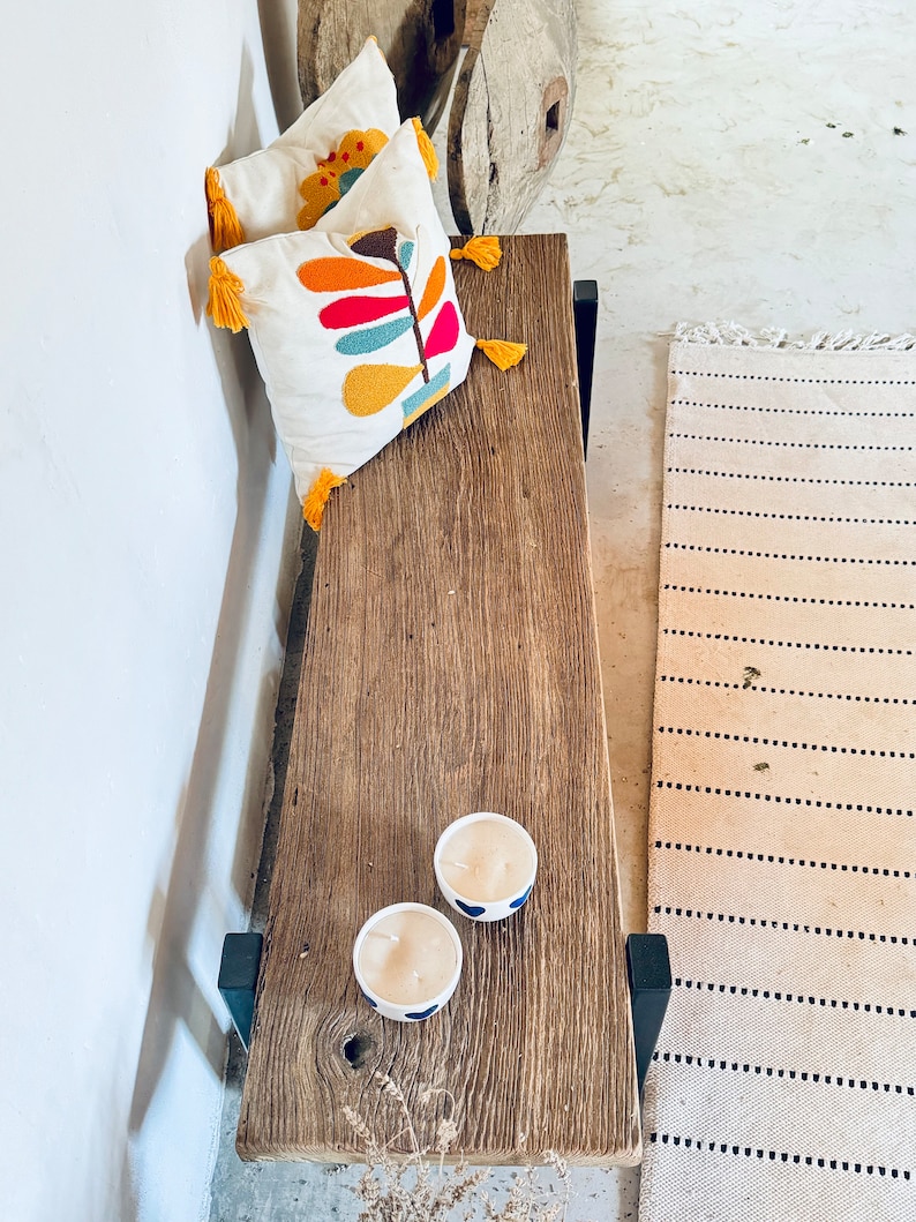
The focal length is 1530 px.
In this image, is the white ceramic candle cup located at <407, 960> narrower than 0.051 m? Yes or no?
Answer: no
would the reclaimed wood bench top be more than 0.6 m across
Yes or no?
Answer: no
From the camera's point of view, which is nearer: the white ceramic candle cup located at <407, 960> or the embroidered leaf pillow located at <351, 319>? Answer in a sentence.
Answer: In this photo, of the white ceramic candle cup located at <407, 960> and the embroidered leaf pillow located at <351, 319>, the one closer to the camera is the white ceramic candle cup.
